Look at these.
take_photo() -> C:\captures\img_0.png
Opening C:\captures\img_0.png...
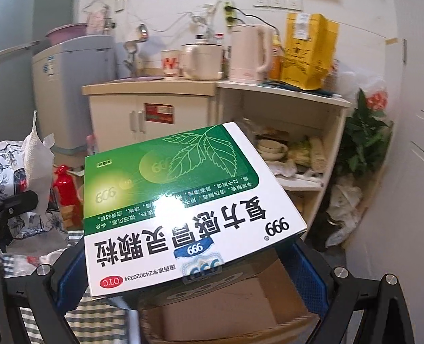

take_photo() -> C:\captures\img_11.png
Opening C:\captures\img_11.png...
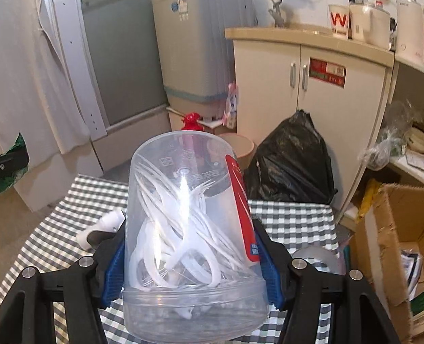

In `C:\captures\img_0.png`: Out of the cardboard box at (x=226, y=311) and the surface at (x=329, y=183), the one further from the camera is the surface at (x=329, y=183).
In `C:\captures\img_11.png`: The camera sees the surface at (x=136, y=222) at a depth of 9.0 cm.
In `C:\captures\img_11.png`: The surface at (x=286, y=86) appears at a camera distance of 78.2 cm.
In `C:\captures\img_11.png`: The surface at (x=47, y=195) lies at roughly 107.2 cm from the camera.
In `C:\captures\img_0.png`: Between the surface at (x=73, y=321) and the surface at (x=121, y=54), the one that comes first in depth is the surface at (x=73, y=321).
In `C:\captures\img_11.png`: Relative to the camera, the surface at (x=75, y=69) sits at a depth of 90.0 cm.
